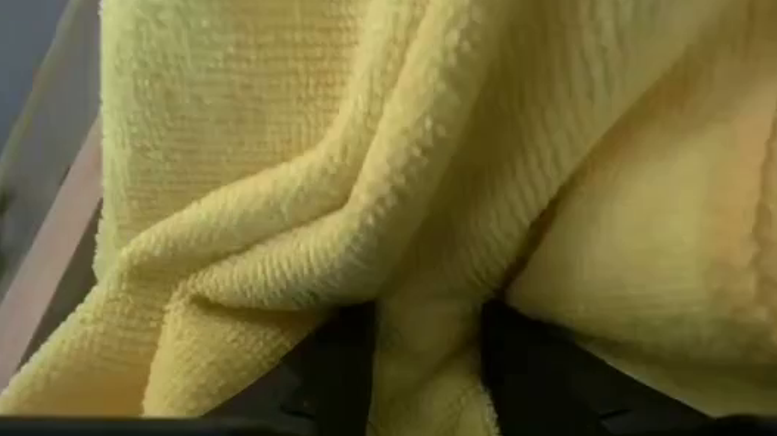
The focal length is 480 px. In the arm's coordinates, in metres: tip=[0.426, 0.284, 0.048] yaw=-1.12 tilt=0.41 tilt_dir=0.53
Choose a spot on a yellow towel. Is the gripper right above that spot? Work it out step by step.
Yellow towel: pixel (397, 137)
Where the gripper would land: (433, 326)
Error right in the picture ≈ -0.007 m
Error up in the picture ≈ 0.032 m
Picture right, in the arm's axes = (cos(yaw), sin(yaw)) = (cos(-1.12), sin(-1.12)) = (0.436, -0.900)
Picture up, in the arm's axes = (-sin(yaw), cos(yaw)) = (0.900, 0.436)
Move = error right × picture right + error up × picture up = -0.007 × (0.436, -0.900) + 0.032 × (0.900, 0.436) = (0.026, 0.020) m
Target = tip + move = (0.426, 0.284) + (0.026, 0.020) = (0.452, 0.304) m
Length of the move = √(0.026² + 0.020²) = 0.033 m
Lined up (within 0.02 m)? 0.033 ≥ 0.02, so no
